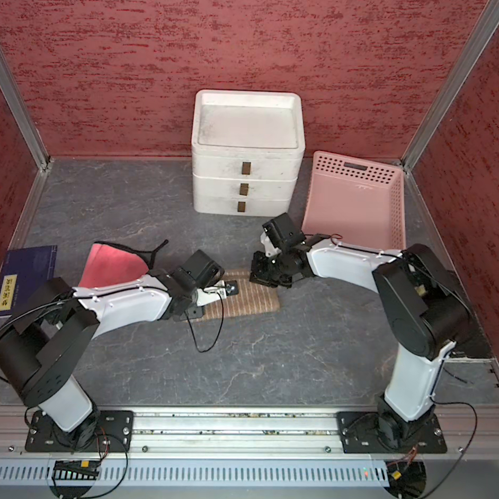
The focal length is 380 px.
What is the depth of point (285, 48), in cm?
97.4
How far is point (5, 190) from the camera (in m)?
1.06
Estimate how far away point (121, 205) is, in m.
1.12
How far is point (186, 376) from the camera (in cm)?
82.1
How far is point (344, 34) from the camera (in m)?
0.94
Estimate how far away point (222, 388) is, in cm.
81.1
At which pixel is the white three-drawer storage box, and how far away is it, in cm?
(248, 148), 91.6 cm
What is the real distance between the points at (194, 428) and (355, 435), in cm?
31.4
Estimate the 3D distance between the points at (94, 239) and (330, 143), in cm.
77.9
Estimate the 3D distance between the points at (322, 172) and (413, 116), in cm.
31.6
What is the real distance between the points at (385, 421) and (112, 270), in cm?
66.4
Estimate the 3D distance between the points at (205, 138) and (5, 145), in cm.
56.6
